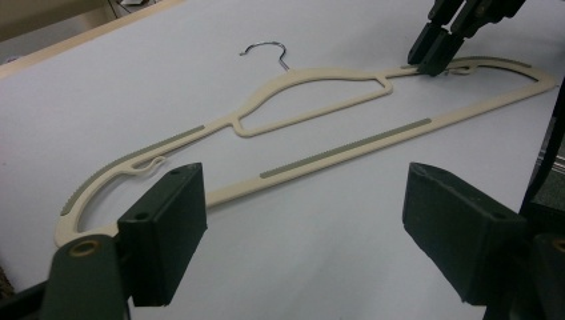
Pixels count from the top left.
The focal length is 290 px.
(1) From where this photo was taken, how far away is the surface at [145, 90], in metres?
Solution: 0.300
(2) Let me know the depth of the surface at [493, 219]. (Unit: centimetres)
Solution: 6.4
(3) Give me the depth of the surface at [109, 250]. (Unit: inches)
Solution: 2.5
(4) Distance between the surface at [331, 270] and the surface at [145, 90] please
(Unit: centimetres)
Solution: 25.6
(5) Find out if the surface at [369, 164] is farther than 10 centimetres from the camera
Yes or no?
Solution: yes
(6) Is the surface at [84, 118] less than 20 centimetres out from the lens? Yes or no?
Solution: no
